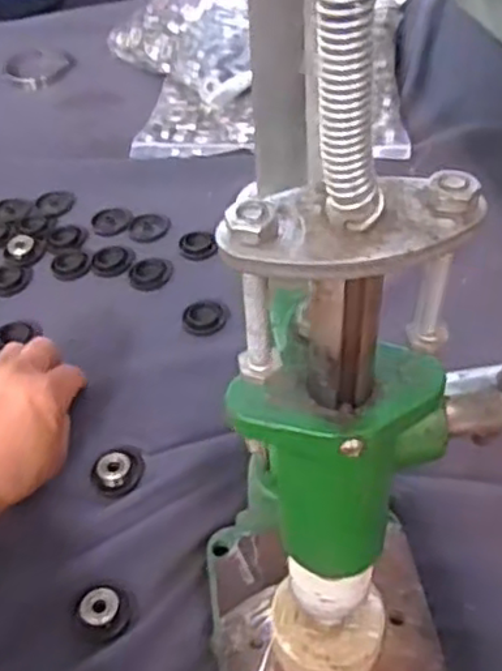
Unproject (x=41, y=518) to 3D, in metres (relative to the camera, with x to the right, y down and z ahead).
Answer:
(-0.133, 0.116, 0.506)

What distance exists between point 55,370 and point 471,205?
357 mm

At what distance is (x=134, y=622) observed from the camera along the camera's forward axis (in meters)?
0.46

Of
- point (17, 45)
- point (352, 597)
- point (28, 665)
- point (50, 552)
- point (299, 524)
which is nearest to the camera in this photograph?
point (299, 524)

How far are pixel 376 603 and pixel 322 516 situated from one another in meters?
0.12

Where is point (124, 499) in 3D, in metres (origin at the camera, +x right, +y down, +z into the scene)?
(-0.081, 0.105, 0.511)

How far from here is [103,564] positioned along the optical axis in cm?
48.2

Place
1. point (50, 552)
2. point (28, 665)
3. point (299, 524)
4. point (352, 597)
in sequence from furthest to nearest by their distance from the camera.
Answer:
point (50, 552) → point (28, 665) → point (352, 597) → point (299, 524)

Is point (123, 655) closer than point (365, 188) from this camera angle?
No

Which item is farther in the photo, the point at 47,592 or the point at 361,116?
the point at 47,592

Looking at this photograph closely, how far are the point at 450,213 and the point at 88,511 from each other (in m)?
0.36

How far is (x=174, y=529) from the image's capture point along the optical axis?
0.49 metres

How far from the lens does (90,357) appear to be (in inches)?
22.98

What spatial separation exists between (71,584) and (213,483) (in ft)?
0.34

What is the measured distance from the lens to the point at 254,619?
16.66 inches

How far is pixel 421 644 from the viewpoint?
41.2cm

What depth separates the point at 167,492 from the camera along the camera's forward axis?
510mm

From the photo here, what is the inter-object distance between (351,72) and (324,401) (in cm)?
12.4

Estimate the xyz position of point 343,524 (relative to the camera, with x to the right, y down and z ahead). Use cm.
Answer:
(3.6, 7.4, 31.2)

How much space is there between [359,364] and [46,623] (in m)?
0.30

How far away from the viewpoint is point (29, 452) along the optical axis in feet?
1.59

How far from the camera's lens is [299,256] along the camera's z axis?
0.704ft
